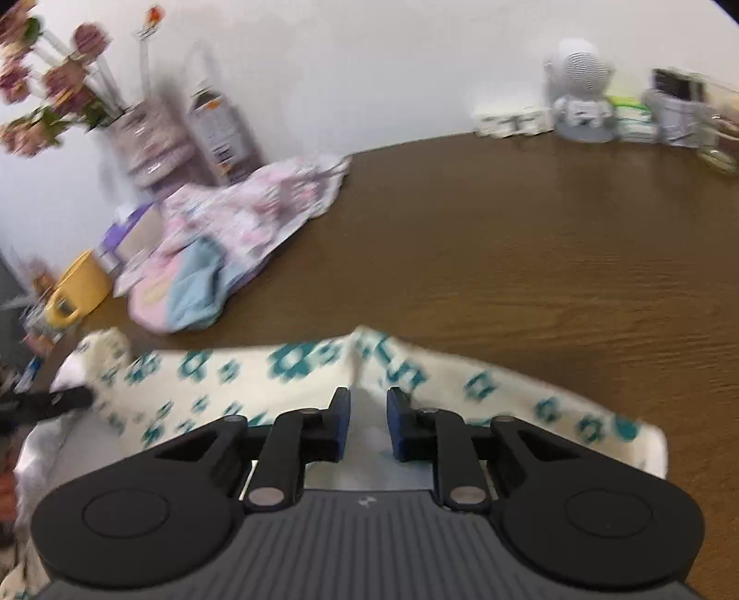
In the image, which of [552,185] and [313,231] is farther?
[313,231]

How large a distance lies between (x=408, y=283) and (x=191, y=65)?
55.4 cm

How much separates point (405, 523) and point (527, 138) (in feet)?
1.454

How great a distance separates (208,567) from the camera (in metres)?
0.037

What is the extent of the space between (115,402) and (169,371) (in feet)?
0.236

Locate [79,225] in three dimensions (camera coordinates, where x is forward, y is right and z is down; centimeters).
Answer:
(83.0, -97.3, -29.9)

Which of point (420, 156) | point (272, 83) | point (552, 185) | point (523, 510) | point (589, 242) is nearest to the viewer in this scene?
point (523, 510)

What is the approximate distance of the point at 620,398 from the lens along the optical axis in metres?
0.131

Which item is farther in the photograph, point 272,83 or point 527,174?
point 272,83

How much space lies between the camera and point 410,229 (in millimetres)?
284

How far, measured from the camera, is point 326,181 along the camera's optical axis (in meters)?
0.386

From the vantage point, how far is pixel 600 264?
0.630 ft

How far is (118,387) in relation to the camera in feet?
0.780

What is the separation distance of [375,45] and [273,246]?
0.318 m

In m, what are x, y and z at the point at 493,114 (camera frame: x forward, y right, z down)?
(0.373, 0.161, -0.257)

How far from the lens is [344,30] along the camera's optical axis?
1.163ft

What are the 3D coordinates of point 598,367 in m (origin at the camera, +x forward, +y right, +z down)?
(0.147, 0.117, 0.027)

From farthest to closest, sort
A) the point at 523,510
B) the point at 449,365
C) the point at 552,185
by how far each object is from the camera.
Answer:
the point at 552,185 > the point at 449,365 > the point at 523,510

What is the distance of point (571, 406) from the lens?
0.125 m

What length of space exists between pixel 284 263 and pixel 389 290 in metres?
0.121

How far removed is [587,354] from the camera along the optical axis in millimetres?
154

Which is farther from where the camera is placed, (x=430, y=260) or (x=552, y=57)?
(x=552, y=57)

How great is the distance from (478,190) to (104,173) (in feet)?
2.951
